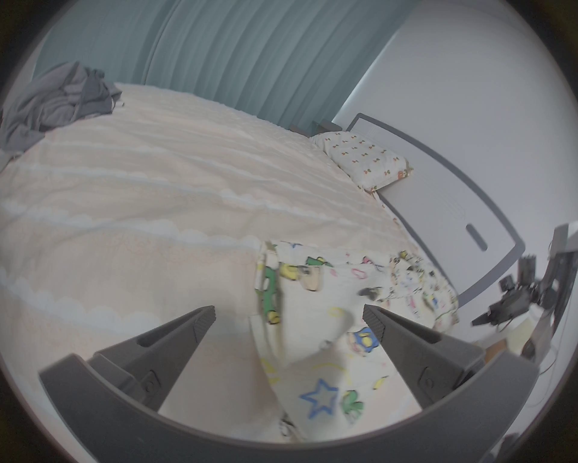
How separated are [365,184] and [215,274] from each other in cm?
83.8

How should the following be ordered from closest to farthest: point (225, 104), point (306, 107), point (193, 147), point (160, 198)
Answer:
1. point (160, 198)
2. point (193, 147)
3. point (225, 104)
4. point (306, 107)

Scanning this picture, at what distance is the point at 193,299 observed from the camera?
0.098m

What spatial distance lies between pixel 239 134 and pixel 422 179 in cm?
96.6

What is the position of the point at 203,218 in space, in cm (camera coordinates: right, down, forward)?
(-8.7, -1.4, 14.8)

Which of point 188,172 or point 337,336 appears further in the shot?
point 188,172

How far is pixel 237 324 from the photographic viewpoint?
0.335 feet

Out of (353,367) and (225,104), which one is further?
(225,104)

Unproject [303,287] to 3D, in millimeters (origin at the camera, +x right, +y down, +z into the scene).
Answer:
(12, 45, 120)

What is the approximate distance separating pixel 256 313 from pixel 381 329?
91mm

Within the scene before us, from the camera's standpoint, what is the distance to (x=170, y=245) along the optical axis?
0.112 m

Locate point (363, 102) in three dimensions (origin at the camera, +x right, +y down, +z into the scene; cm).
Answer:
(68.2, -116.5, 106.8)

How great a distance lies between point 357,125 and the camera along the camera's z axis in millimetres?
1099

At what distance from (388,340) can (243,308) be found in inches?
3.99

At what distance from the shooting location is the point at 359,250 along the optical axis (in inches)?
9.56

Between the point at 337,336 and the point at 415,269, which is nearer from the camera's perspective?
the point at 337,336

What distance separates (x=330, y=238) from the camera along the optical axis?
0.800 ft

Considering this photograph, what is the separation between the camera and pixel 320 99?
1.216m

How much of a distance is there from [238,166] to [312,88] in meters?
1.514

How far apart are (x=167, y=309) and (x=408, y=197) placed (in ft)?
3.542

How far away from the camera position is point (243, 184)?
22.6 cm

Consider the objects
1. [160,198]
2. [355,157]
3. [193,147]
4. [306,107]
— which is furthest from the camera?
[306,107]

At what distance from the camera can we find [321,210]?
29.8 cm
